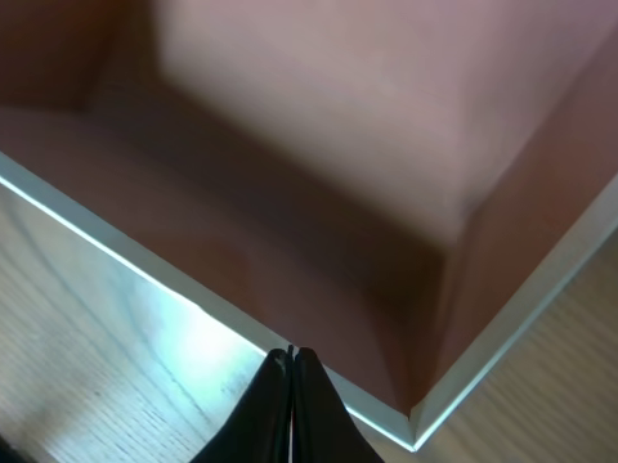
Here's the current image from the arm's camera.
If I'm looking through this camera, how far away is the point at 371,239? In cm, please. 19.5
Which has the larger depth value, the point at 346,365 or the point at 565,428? point at 565,428
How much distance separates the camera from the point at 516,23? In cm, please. 16.7
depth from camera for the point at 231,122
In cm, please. 19.5
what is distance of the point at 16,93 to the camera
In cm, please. 16.5
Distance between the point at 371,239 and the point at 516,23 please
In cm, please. 10.5
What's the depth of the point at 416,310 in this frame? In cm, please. 18.7
